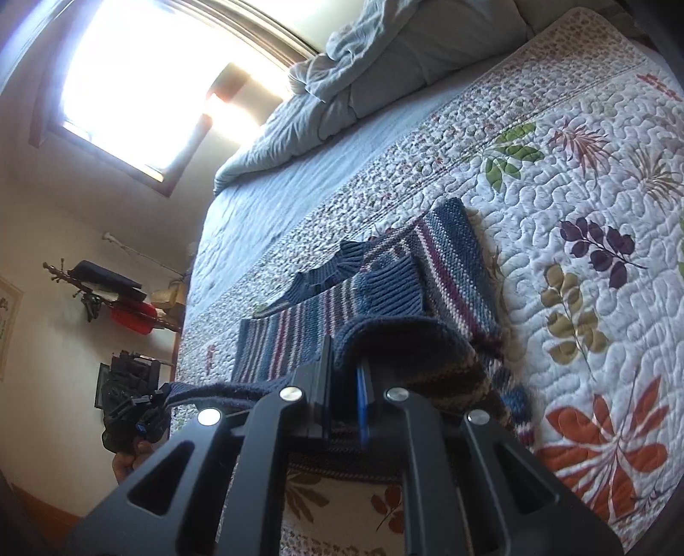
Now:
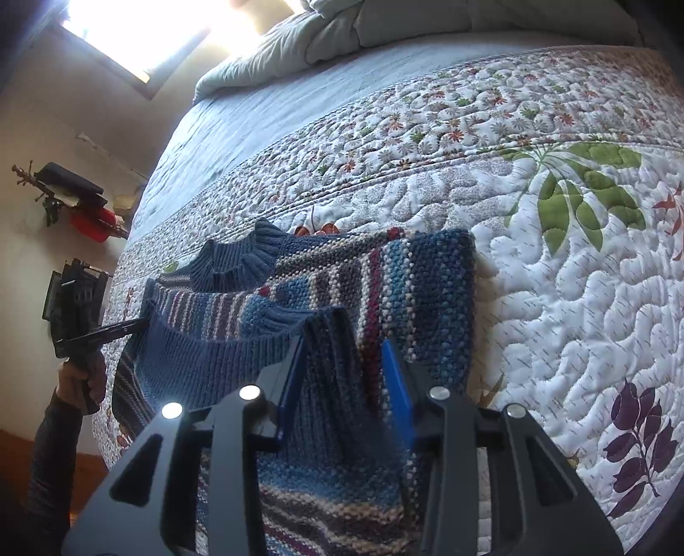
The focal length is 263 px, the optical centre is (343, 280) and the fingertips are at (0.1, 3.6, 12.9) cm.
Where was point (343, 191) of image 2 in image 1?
[389, 210]
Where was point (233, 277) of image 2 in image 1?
[332, 280]
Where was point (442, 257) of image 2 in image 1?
[450, 210]
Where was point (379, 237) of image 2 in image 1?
[419, 217]
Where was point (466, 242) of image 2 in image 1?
[457, 201]
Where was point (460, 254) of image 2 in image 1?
[457, 206]
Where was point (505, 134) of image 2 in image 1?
[462, 150]
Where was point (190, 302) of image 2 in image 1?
[300, 309]
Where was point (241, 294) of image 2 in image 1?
[347, 279]
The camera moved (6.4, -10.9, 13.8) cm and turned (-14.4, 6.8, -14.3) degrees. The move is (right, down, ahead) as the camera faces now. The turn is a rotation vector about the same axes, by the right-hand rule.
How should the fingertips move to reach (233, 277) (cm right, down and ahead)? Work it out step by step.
In image 1: (332, 280)
Lens distortion: too large to triangulate
Estimated depth ≈ 25.8 cm
Right of the camera ≈ -11.6 cm
Down from the camera ≈ -0.4 cm
Offset = (right, down, depth) - fingertips = (-11.6, -0.4, 25.8) - (0.1, 3.6, 12.9) = (-11.7, -4.0, 12.9) cm
Between the fingers? no
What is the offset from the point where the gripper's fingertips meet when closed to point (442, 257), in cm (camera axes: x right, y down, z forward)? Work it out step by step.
In image 1: (450, 210)
Lens distortion: too large to triangulate
Estimated depth ≈ 12.8 cm
Right of the camera ≈ 5.1 cm
Down from the camera ≈ -1.2 cm
Offset = (right, down, depth) - fingertips = (5.1, -1.2, 12.8) - (0.1, 3.6, 12.9) = (5.0, -4.8, -0.1) cm
Between the fingers? no
